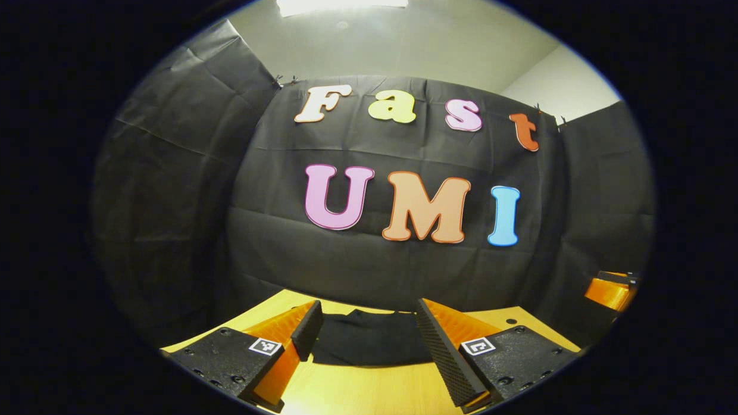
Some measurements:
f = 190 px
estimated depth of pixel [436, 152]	29 in.
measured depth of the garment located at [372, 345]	15 in.
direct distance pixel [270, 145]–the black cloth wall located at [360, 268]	32 in.
